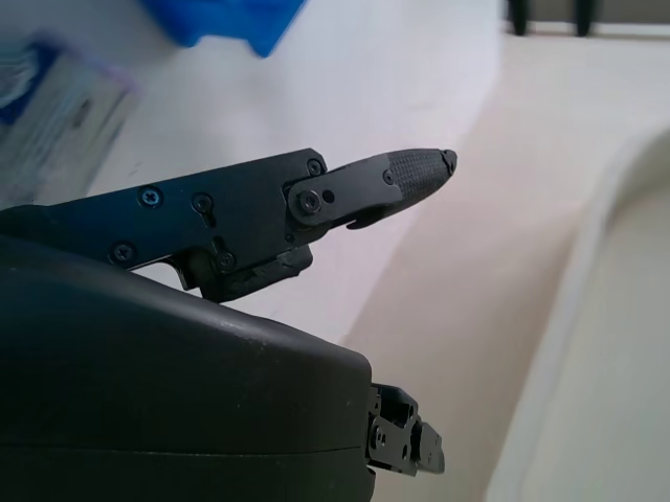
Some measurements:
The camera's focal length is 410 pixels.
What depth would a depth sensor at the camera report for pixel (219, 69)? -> 28.9 centimetres.
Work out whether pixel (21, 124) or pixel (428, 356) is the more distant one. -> Pixel (428, 356).
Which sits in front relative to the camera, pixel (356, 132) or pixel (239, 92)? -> Pixel (239, 92).
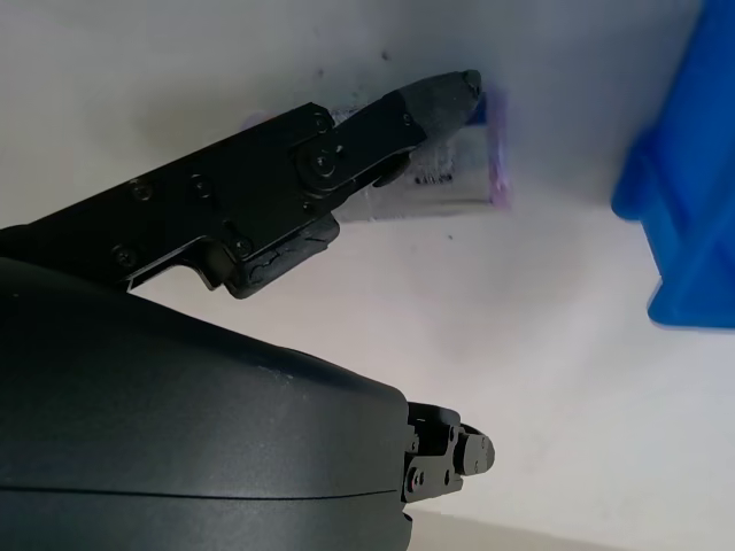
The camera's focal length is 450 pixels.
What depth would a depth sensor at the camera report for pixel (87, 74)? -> 20.5 centimetres.
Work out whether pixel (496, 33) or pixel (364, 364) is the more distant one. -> Pixel (364, 364).
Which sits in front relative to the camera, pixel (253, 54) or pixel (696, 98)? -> Pixel (696, 98).
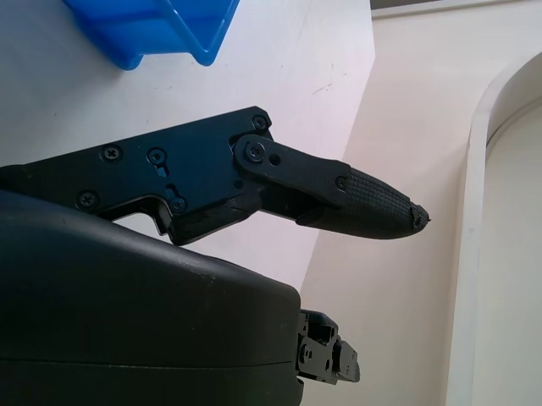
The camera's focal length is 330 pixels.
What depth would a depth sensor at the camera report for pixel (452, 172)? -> 66.9 centimetres.
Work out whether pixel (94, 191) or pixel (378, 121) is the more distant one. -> Pixel (378, 121).
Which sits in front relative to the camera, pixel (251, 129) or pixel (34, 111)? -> Pixel (251, 129).
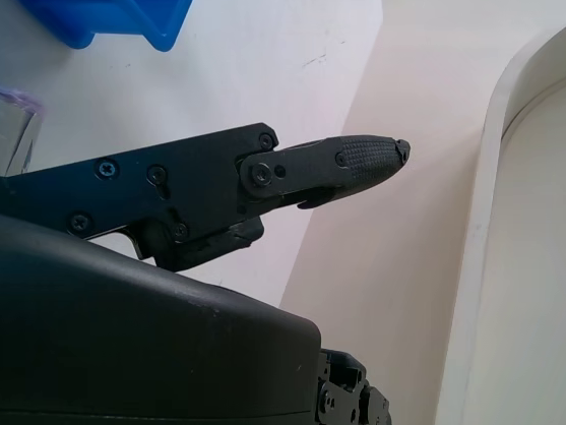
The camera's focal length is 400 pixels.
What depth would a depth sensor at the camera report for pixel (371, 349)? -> 62.8 centimetres.
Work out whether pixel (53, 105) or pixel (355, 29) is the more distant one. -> Pixel (355, 29).
